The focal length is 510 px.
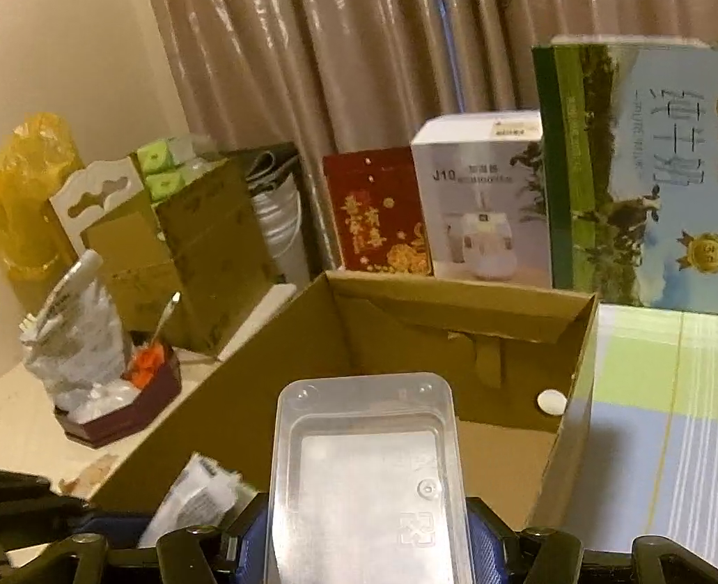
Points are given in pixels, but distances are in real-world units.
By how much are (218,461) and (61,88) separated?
5.471 ft

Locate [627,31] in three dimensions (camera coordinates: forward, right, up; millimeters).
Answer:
(1063, 649, 683)

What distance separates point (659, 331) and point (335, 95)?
1.294m

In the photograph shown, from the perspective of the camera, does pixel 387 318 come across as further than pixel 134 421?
No

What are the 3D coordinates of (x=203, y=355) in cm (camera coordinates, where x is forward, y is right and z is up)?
(115.8, -35.9, -13.8)

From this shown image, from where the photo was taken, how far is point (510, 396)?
0.379 metres

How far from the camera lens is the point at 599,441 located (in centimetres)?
36.1

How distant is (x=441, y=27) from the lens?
127.7cm

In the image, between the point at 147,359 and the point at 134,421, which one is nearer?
the point at 134,421

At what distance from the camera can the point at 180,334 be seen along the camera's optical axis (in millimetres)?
1188

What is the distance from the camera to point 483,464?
36.9 centimetres

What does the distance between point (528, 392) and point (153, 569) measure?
33.5cm

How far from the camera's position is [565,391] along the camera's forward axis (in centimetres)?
35.1

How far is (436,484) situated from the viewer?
0.411 feet

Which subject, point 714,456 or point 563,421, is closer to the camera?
point 563,421

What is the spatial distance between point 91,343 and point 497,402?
973mm

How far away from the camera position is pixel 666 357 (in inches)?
16.61

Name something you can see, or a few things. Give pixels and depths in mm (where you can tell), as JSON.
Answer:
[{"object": "packet", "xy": [199, 500], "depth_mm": 208}, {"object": "clear plastic container", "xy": [366, 514]}]
